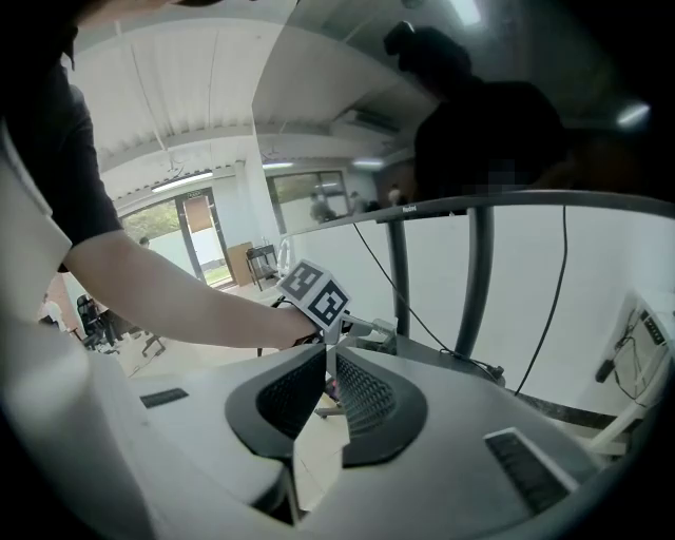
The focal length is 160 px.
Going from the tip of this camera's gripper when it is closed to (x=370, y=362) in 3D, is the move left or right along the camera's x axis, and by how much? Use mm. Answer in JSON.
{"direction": "right", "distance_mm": 26}

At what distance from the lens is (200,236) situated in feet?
9.32

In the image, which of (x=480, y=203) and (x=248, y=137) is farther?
(x=248, y=137)

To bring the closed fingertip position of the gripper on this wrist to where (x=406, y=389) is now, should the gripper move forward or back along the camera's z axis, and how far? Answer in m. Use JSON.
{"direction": "back", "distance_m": 0.052}

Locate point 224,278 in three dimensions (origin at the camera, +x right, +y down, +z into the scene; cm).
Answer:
(-262.5, 28.4, 329.4)

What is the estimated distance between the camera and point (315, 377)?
0.286 ft

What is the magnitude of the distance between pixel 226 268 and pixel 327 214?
3.86m

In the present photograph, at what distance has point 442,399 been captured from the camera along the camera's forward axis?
0.04 meters

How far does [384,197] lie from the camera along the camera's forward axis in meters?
0.23

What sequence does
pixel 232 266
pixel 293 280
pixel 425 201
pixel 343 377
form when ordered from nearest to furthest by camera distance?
pixel 343 377
pixel 425 201
pixel 293 280
pixel 232 266

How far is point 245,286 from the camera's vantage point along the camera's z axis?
3.27 m

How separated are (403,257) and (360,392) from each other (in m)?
0.38

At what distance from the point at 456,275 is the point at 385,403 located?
794 mm

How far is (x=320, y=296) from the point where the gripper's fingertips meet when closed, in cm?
10.6

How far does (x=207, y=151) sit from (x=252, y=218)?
161.2 cm

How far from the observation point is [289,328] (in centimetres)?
22.7

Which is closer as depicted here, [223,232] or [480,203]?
[480,203]

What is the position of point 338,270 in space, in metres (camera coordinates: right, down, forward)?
(0.016, 0.033, 1.441)

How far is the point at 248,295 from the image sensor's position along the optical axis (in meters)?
2.76

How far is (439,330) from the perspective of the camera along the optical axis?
790 millimetres

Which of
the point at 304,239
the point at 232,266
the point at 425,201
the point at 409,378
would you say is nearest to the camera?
the point at 409,378

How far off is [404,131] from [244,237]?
12.461ft

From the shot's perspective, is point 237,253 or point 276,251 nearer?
point 276,251

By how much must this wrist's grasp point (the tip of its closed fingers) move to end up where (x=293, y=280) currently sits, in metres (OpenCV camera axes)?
(-0.055, -0.034, 0.122)

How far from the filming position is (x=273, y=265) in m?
2.93

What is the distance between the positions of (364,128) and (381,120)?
3.4 cm

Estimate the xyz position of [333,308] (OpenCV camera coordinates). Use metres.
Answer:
(-0.004, 0.060, 0.224)
